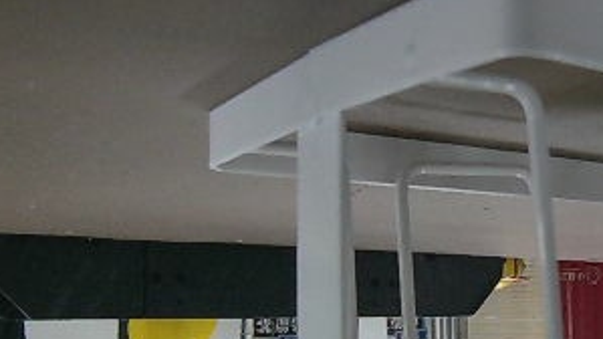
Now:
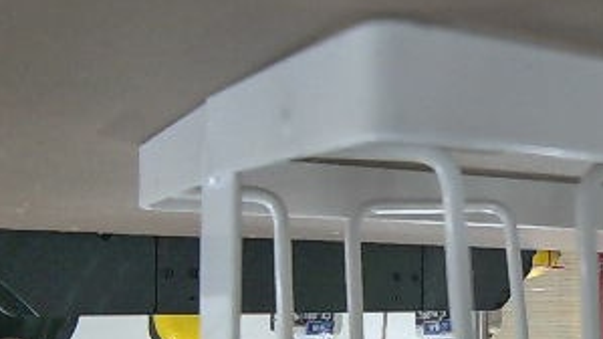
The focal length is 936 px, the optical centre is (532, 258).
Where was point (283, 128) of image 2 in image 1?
[405, 60]
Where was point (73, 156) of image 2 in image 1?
[141, 126]
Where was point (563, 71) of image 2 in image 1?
out of view
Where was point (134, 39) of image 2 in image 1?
out of view
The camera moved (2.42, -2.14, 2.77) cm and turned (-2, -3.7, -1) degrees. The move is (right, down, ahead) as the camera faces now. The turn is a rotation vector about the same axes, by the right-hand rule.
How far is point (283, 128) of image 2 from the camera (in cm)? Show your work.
In image 1: (405, 60)
Lens distortion: small
Without the rotation = (405, 60) rotated by (2, 3.7, 1) degrees = (469, 25)
Disparity in x = 469 − 283 = 186 px
Pixels from centre = 469 − 532 = -63 px
Depth = (focal length × move right − pixels from centre × move ahead) / disparity = (936 × 2.42 − (-63) × 2.77) / 186 = (2265.12 − (-174.51)) / 186 = 2439.63 / 186 = 13.1 cm
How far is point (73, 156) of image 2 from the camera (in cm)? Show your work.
In image 1: (141, 126)
Lens distortion: small
Without the rotation = (141, 126) rotated by (2, 3.7, 1) degrees = (211, 90)
Disparity in x = 211 − 73 = 138 px
Pixels from centre = 211 − 532 = -321 px
Depth = (focal length × move right − pixels from centre × move ahead) / disparity = (936 × 2.42 − (-321) × 2.77) / 138 = (2265.12 − (-889.17)) / 138 = 3154.29 / 138 = 22.9 cm
